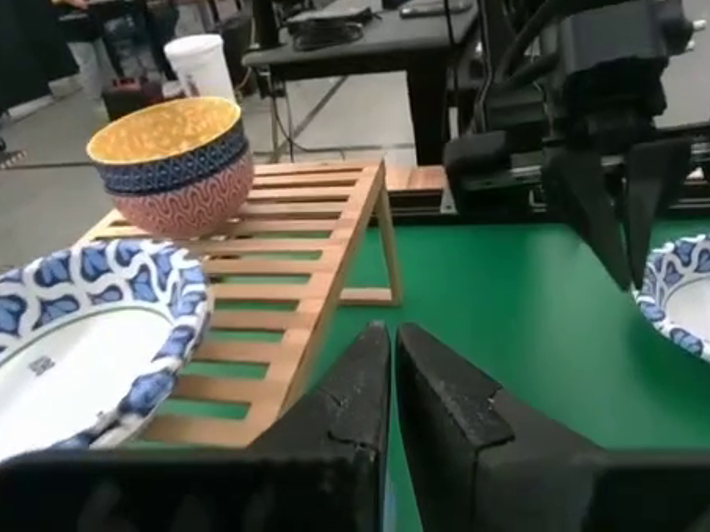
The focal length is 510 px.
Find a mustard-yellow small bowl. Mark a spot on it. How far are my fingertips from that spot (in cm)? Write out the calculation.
Where the fingertips would meet: at (393, 342), depth ~ 11.0 cm
Mustard-yellow small bowl: at (172, 160), depth ~ 35.5 cm
Forward = object depth - fingertip depth = 35.5 - 11.0 = 24.5 cm
Right of the fingertips ~ -13.2 cm
Down from the fingertips ~ -8.4 cm
Total distance = sqrt(forward**2 + right**2 + down**2) = sqrt(24.5**2 + (-13.2)**2 + (-8.4)**2) = 29.1 cm
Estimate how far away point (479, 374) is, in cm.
8.0
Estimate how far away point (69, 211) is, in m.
3.050
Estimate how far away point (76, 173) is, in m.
3.579
